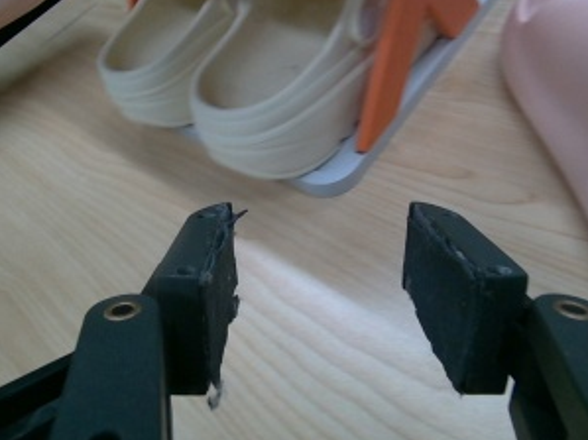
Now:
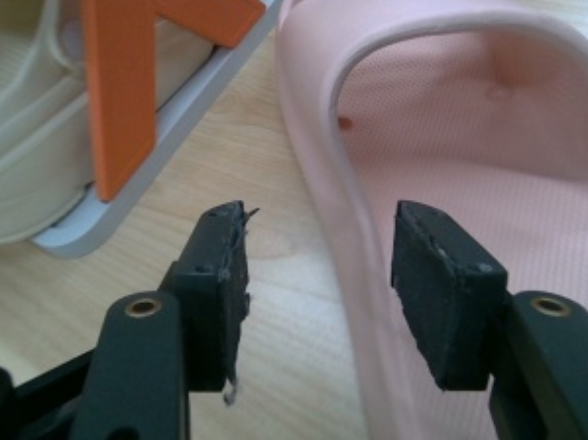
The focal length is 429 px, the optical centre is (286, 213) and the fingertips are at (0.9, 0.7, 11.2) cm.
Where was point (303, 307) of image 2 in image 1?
[548, 241]
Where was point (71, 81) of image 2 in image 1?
[355, 54]
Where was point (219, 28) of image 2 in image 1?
[452, 21]
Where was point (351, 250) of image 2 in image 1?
out of view
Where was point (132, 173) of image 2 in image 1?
[382, 132]
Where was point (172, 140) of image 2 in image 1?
[407, 110]
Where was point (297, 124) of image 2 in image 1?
[548, 98]
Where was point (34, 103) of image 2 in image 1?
[333, 68]
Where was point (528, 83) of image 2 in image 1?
out of view
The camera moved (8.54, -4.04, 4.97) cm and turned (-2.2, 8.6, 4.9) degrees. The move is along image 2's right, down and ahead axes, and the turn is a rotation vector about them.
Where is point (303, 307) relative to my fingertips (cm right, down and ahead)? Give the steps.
Match in image 1: (548, 241)
Lens distortion: small
With the camera's turn undone = (548, 241) rotated by (2.2, -8.6, -4.9) degrees = (467, 205)
Parallax in x = 467 − 303 = 164 px
Pixels from centre = 467 − 286 = 181 px
Depth = (focal length × move right − pixels from centre × move ahead) / parallax = (429 × 8.54 − 181 × 4.97) / 164 = (3663.66 − 899.57) / 164 = 2764.09 / 164 = 16.9 cm
Right of the camera = (x − centre x) × depth / focal length = (303 − 286) × 16.9 / 429 = 0.7 cm
Down from the camera = (y − centre y) × depth / focal length = (307 − 213) × 16.9 / 429 = 3.7 cm
Offset = (right, down, depth) − fingertips = (0.7, 3.7, 16.9) − (0.9, 0.7, 11.2) = (-0.2, 3.0, 5.7) cm
If I closed now, would that point be between the fingertips? no
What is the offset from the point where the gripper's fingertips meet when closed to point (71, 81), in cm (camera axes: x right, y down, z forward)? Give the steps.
Match in image 1: (355, 54)
Lens distortion: small
With the camera's turn undone = (355, 54) rotated by (2.2, -8.6, -4.9) degrees = (276, 34)
Parallax in x = 276 − 71 = 205 px
Pixels from centre = 276 − 286 = -10 px
Depth = (focal length × move right − pixels from centre × move ahead) / parallax = (429 × 8.54 − (-10) × 4.97) / 205 = (3663.66 − (-49.7)) / 205 = 3713.36 / 205 = 18.1 cm
Right of the camera = (x − centre x) × depth / focal length = (71 − 286) × 18.1 / 429 = -9.1 cm
Down from the camera = (y − centre y) × depth / focal length = (81 − 213) × 18.1 / 429 = -5.6 cm
Offset = (right, down, depth) − fingertips = (-9.1, -5.6, 18.1) − (0.9, 0.7, 11.2) = (-10.0, -6.3, 6.9) cm
If I closed now, would that point be between the fingertips? no
